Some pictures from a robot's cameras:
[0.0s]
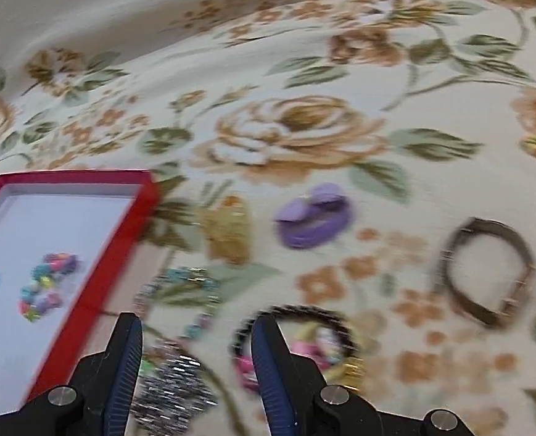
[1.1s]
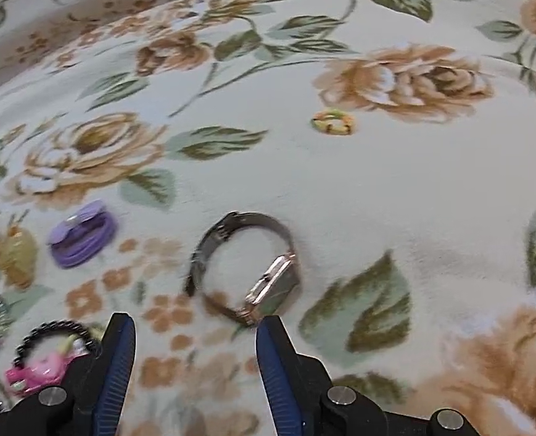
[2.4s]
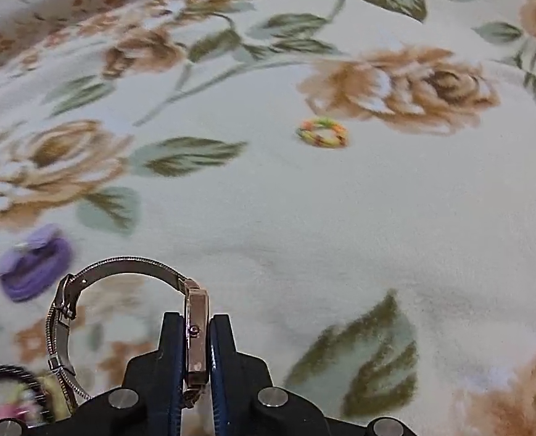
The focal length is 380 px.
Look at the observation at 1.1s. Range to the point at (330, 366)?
16.0 cm
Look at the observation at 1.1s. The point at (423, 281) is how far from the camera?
17.8 cm
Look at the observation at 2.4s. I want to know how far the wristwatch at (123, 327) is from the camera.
16.4 cm
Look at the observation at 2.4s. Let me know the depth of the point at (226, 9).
36.3 cm
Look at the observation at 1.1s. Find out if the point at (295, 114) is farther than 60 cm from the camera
Nope
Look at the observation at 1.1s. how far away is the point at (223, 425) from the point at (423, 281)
11.6 cm
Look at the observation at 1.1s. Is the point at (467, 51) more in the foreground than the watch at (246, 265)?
Nope
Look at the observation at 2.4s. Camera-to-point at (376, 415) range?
12.6 cm
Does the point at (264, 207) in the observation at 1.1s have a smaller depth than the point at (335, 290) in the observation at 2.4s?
Nope
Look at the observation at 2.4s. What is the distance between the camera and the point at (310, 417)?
7.3 cm
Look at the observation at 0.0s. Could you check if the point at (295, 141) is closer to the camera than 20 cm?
Nope
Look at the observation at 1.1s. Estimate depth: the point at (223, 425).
14.8 cm
